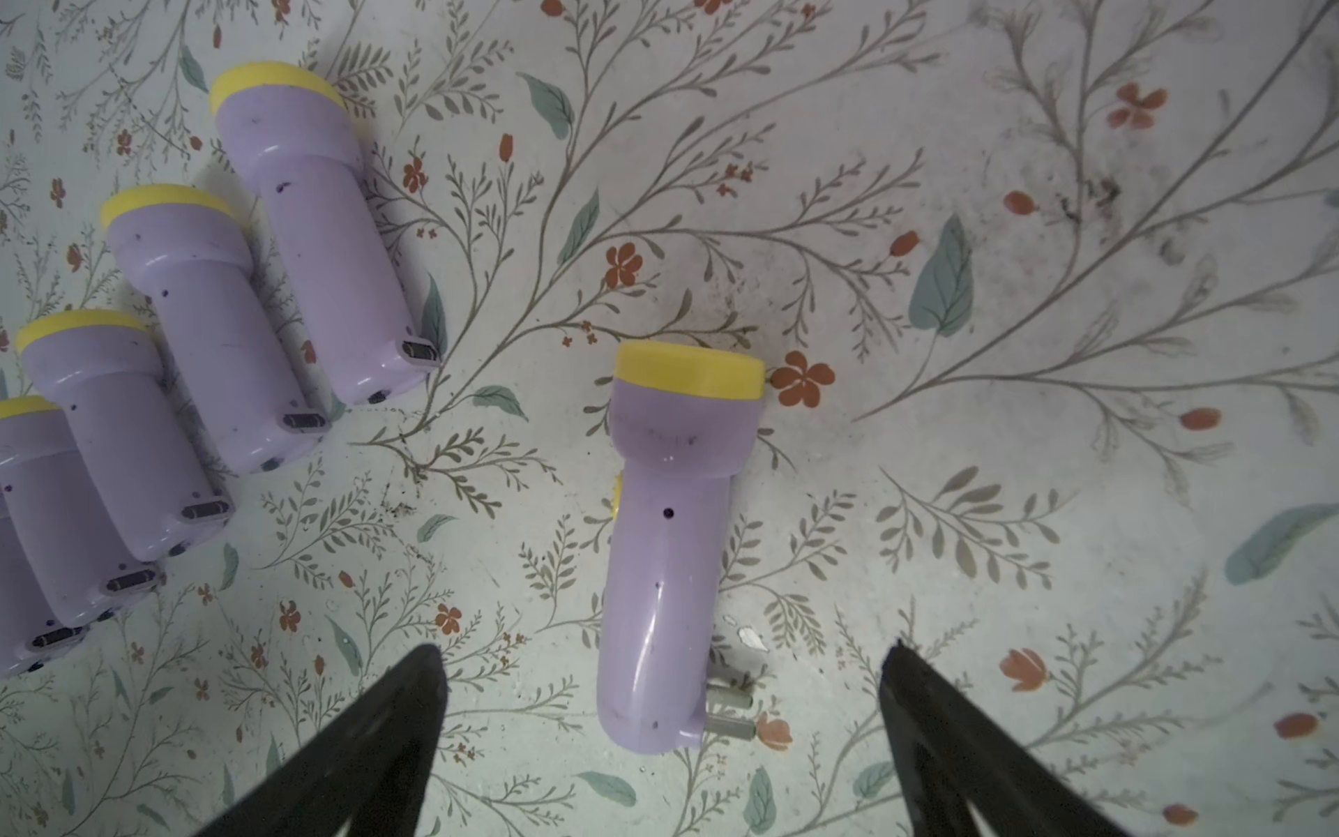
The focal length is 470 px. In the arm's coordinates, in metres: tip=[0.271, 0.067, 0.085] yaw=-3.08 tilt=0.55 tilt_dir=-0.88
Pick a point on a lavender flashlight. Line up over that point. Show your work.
Lavender flashlight: pixel (286, 129)
Spot straight below the gripper: (724, 581)
Gap right in the image ≈ -0.165 m
Gap up in the image ≈ 0.146 m
Image right, in the arm's axes = (cos(yaw), sin(yaw)) = (cos(-3.08), sin(-3.08)) = (-0.998, -0.062)
Image up, in the arm's axes = (-sin(yaw), cos(yaw)) = (0.062, -0.998)
Move = gap right · image right + gap up · image up = -0.165 · (-0.998, -0.062) + 0.146 · (0.062, -0.998) = (0.174, -0.135) m
Goal = tip + move = (0.271, 0.067) + (0.174, -0.135) = (0.445, -0.068) m
Distance to move = √(0.174² + (-0.135)²) = 0.220 m
Lined up already (within 0.02 m)? 0.220 ≥ 0.02, so no
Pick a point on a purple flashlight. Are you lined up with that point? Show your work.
Purple flashlight: pixel (174, 236)
Spot straight below the gripper: (724, 581)
Gap right in the image ≈ -0.239 m
Gap up in the image ≈ 0.117 m
Image right, in the arm's axes = (cos(yaw), sin(yaw)) = (cos(-3.08), sin(-3.08)) = (-0.998, -0.062)
Image up, in the arm's axes = (-sin(yaw), cos(yaw)) = (0.062, -0.998)
Move = gap right · image right + gap up · image up = -0.239 · (-0.998, -0.062) + 0.117 · (0.062, -0.998) = (0.246, -0.102) m
Goal = tip + move = (0.271, 0.067) + (0.246, -0.102) = (0.517, -0.035) m
Distance to move = √(0.246² + (-0.102)²) = 0.266 m
Lined up (within 0.02 m)? 0.266 ≥ 0.02, so no
